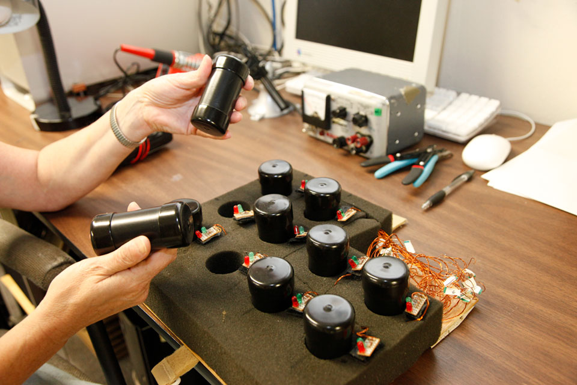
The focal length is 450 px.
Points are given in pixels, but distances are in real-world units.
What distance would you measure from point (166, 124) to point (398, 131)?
529 mm

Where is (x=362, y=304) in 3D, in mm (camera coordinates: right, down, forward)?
(99, 149, 596)

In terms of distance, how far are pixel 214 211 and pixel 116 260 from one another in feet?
0.79

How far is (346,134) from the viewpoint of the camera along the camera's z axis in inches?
43.4

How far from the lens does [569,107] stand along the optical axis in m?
1.18

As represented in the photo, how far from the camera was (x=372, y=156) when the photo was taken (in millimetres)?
1063

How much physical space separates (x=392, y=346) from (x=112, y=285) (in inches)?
15.1

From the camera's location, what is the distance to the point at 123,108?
0.90 m

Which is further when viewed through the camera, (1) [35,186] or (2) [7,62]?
(2) [7,62]

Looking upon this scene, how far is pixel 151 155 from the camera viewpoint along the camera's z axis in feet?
3.80

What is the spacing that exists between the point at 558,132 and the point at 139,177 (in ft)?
3.35

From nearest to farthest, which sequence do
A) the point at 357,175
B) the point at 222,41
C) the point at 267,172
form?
the point at 267,172 → the point at 357,175 → the point at 222,41

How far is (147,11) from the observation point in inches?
62.1

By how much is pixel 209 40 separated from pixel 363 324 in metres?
1.51

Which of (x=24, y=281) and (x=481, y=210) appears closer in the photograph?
(x=481, y=210)

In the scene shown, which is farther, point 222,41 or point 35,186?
point 222,41

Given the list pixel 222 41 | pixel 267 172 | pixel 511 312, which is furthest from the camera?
pixel 222 41

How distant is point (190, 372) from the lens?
0.93 m

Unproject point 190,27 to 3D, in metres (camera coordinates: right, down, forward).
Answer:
(-0.38, -0.64, 1.73)

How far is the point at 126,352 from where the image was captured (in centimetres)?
152

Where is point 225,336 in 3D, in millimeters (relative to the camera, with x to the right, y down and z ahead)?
(-79, 182, 563)

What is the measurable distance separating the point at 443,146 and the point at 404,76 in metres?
0.21

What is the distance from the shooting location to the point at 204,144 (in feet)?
3.98
